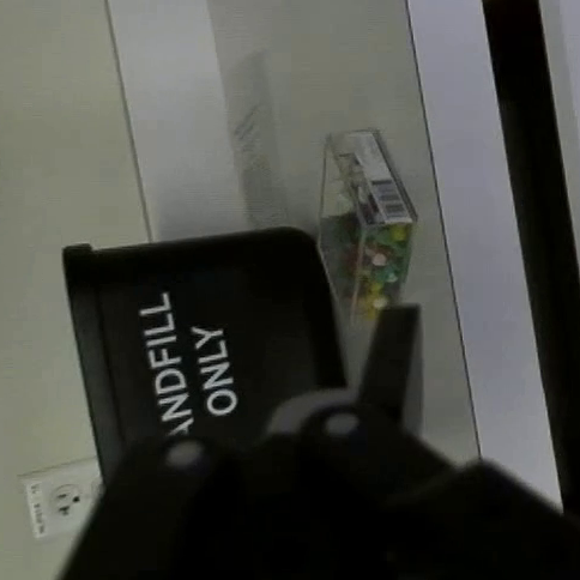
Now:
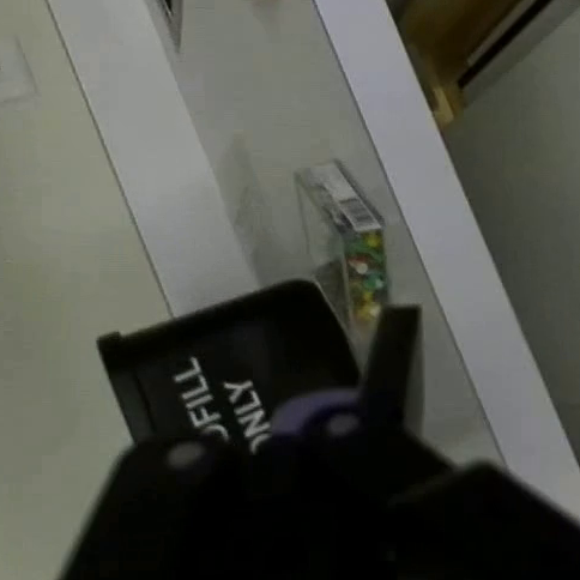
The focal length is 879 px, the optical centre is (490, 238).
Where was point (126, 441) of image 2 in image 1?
[69, 337]
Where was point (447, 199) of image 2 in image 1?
[494, 209]
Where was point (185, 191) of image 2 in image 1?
[185, 88]
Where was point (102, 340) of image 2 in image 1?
[68, 251]
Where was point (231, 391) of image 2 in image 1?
[199, 337]
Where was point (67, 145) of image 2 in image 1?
[69, 10]
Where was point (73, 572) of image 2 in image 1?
on the gripper
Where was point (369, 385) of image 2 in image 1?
on the gripper
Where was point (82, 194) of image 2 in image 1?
[74, 66]
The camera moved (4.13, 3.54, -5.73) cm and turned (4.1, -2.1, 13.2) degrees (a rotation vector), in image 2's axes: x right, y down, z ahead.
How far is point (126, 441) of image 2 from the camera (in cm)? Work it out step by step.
Same point in image 1: (69, 337)
Lens distortion: small
Corrected for the turn = (69, 337) rotated by (-4.1, 2.1, -13.2) degrees = (143, 489)
Shift in y = 489 − 441 = 48 px
Pixels from centre = 489 − 238 = 251 px
Depth = (focal length × move down − pixels from centre × move ahead) ÷ shift = (879 × 3.54 − 251 × (-5.73)) ÷ 48 = (3111.66 − (-1438.23)) ÷ 48 = 4549.89 ÷ 48 = 94.8 cm
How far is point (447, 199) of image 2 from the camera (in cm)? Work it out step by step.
Same point in image 1: (494, 209)
Lens distortion: small
Corrected for the turn = (494, 209) rotated by (-4.1, 2.1, -13.2) degrees = (526, 268)
Shift in x = 526 − 447 = 79 px
Pixels from centre = 526 − 490 = 36 px
Depth = (focal length × move right − pixels from centre × move ahead) ÷ shift = (879 × 4.13 − 36 × (-5.73)) ÷ 79 = (3630.27 − (-206.28)) ÷ 79 = 3836.55 ÷ 79 = 48.6 cm
